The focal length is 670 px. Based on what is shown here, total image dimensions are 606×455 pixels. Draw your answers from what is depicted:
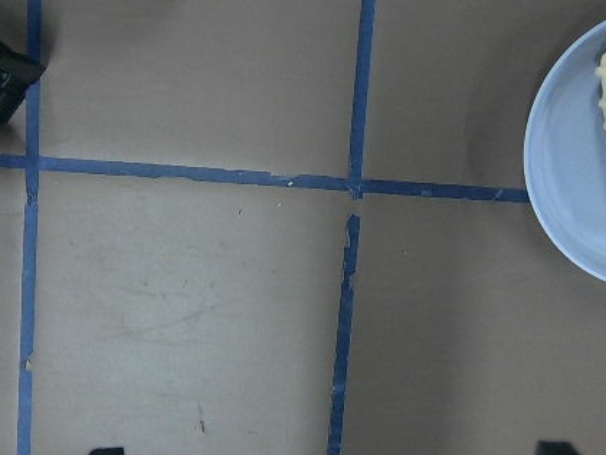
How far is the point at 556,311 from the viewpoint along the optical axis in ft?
1.678

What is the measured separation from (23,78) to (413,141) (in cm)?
28.1

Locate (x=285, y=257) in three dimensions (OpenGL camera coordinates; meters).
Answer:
(-0.013, -0.022, -0.500)

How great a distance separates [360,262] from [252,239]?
8.3cm

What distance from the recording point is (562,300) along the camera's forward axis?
1.675 feet

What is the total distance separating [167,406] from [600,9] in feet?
1.420

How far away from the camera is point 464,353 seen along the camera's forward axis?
51.4cm

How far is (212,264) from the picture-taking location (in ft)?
1.638

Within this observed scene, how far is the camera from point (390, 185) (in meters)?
0.495

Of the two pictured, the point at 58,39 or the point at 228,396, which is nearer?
the point at 58,39

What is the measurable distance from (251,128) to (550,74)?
0.688ft

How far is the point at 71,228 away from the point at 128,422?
157mm

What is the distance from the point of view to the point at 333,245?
1.640 ft

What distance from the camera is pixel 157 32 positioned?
18.72 inches

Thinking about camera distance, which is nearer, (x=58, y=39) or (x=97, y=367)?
(x=58, y=39)

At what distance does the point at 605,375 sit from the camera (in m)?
0.519

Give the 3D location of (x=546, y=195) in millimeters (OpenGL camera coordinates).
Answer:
(174, 23, -488)

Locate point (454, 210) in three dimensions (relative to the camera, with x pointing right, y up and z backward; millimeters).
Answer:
(111, 12, -499)

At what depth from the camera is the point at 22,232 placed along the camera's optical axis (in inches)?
19.37

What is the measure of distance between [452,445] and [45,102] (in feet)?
1.319
